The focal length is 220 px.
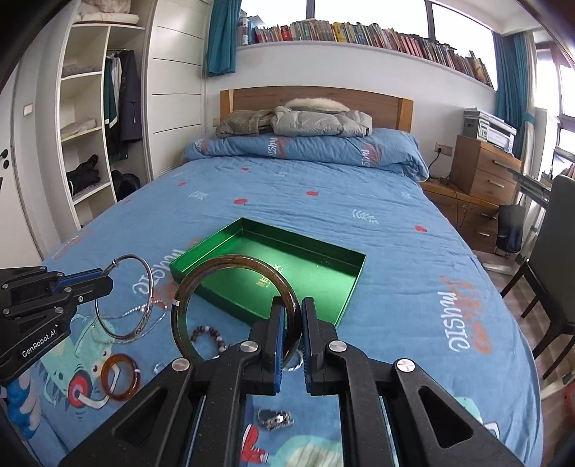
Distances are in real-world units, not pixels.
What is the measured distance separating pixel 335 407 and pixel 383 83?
6.262 feet

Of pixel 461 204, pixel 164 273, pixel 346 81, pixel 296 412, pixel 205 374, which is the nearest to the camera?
pixel 205 374

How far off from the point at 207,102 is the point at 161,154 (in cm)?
72.6

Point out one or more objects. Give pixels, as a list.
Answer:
- dark brown bangle [230, 262]

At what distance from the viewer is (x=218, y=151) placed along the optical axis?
1280mm

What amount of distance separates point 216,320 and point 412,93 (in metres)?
1.919

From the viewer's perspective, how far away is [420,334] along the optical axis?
0.288 m

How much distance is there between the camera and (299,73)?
137.6cm

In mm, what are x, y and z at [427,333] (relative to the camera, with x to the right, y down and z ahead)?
(216, 142, 287)

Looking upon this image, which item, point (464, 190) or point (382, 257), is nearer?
point (382, 257)

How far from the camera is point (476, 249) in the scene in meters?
1.374

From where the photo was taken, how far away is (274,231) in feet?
1.600

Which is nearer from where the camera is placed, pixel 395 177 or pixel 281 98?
pixel 395 177

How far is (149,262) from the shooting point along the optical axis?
1.341ft

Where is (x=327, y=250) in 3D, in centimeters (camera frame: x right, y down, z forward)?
(7.0, 1.0, 44.4)

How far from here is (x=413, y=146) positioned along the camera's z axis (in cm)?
120.2

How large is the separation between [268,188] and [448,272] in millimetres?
667

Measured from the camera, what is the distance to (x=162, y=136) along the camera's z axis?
1303mm
